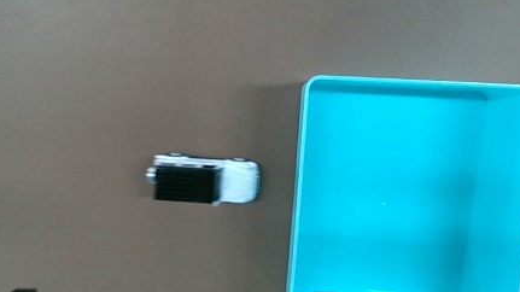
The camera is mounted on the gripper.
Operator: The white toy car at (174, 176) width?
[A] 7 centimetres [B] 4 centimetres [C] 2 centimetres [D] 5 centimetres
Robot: [D] 5 centimetres
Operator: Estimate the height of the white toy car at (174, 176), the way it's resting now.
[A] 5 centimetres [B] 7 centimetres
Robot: [A] 5 centimetres
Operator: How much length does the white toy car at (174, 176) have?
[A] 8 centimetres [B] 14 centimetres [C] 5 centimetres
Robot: [B] 14 centimetres
